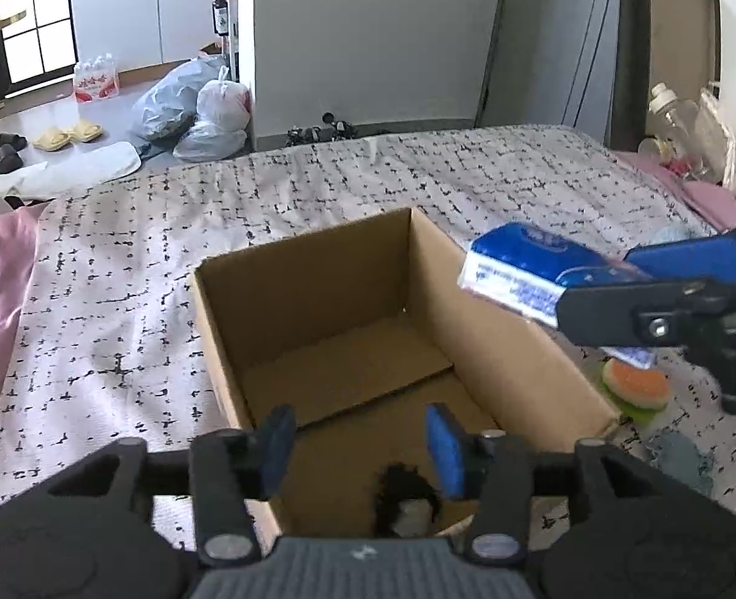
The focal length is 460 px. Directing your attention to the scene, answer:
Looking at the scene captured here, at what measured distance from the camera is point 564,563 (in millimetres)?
53

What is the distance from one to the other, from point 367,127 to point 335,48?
344mm

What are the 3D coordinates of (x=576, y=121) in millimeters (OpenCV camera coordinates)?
(701, -600, 1341)

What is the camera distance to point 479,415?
0.305m

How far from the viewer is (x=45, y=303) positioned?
37.3 cm

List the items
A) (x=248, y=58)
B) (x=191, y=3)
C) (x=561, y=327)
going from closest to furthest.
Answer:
(x=561, y=327) → (x=248, y=58) → (x=191, y=3)

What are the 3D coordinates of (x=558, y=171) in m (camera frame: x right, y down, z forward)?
(0.278, -0.188, 0.611)

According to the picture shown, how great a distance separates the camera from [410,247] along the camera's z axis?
33.3 centimetres

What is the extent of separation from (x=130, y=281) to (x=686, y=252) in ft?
1.449

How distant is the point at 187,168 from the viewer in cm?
53.7

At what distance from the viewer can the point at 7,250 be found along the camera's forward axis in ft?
1.354

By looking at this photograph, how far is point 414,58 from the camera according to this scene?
1.532 meters

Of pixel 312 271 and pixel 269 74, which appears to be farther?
pixel 269 74

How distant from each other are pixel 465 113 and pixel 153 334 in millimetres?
1741

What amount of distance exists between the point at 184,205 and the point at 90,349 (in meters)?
0.213

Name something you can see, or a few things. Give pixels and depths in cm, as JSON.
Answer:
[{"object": "bed", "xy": [124, 263], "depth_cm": 42.2}, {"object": "blue tissue pack", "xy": [522, 263], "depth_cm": 14.5}, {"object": "box", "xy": [271, 288], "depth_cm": 30.4}, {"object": "orange-and-green sponge", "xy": [635, 389], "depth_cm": 29.7}]

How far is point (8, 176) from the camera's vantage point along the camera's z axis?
4.508ft

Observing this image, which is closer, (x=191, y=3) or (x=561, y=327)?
(x=561, y=327)
